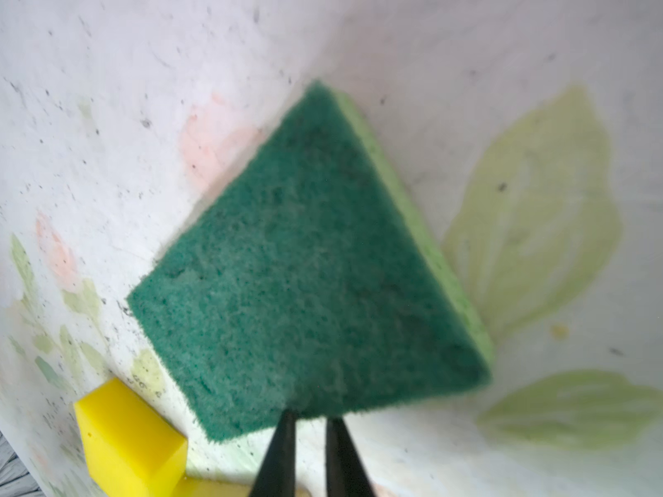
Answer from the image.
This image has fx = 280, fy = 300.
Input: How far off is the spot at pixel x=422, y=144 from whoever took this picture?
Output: 7.1 centimetres
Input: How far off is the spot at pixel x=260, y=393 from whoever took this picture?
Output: 9.7 centimetres
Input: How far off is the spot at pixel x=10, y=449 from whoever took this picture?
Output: 49.4 centimetres
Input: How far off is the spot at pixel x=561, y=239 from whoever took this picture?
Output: 6.6 centimetres
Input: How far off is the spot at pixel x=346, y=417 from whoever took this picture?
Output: 10.7 centimetres
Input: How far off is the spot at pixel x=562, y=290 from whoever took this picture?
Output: 6.8 centimetres
